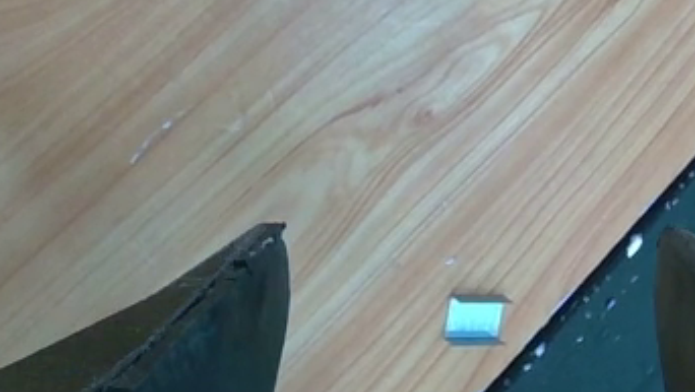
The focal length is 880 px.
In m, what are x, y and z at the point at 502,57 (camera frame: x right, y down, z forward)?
(0.042, -0.037, 0.230)

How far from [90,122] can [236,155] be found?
1.30 inches

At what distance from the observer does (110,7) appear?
0.20 m

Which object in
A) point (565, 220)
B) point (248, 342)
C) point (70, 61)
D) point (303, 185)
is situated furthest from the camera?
point (565, 220)

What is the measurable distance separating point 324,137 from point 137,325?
4.79 inches

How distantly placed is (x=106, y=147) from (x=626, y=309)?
0.16 m

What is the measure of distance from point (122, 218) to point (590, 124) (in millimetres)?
127

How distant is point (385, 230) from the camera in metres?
0.23

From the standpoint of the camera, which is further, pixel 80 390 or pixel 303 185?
pixel 303 185

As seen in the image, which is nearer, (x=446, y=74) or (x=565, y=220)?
(x=446, y=74)

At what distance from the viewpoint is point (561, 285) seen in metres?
0.25

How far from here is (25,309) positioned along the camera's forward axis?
0.21 metres

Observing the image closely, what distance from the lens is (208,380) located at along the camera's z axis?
10.7 centimetres

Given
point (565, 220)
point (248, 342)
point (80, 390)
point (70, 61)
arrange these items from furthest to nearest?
point (565, 220)
point (70, 61)
point (248, 342)
point (80, 390)

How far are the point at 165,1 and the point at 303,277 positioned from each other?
0.247 ft

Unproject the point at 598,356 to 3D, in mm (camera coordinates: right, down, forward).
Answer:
(77, 49, 263)

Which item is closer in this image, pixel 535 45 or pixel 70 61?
pixel 70 61

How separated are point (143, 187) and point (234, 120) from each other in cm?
2.5

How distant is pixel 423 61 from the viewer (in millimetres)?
223

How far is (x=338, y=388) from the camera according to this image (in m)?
0.24

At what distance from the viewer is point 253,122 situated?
0.21 m

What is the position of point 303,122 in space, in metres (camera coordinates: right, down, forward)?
(-0.010, -0.018, 0.217)

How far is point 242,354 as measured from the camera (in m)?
0.12
